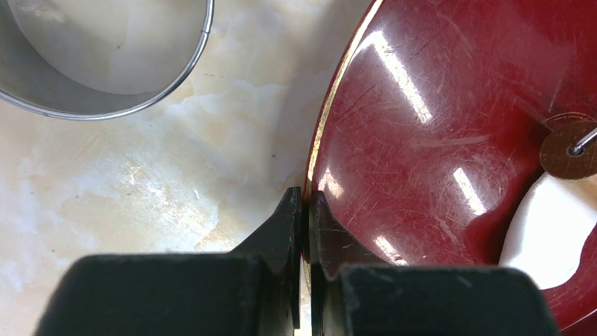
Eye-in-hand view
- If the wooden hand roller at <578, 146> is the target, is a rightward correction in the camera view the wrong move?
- No
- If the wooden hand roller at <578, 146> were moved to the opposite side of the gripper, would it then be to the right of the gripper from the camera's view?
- No
